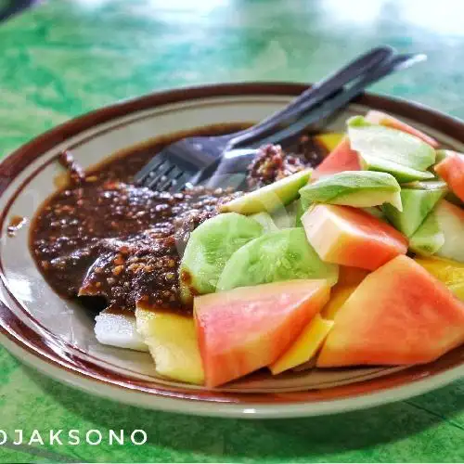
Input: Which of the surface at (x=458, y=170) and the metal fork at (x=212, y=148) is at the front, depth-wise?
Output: surface at (x=458, y=170)
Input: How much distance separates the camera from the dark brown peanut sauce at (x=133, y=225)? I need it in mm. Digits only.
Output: 482
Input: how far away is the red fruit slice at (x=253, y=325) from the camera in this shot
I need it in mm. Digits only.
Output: 370
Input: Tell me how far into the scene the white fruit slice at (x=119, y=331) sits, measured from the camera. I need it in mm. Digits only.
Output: 406
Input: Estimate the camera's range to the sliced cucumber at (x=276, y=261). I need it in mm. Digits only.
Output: 394
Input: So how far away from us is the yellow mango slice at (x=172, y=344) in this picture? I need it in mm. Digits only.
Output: 390
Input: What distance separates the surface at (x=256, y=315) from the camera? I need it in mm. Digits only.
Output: 373
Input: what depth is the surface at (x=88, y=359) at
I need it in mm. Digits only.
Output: 387
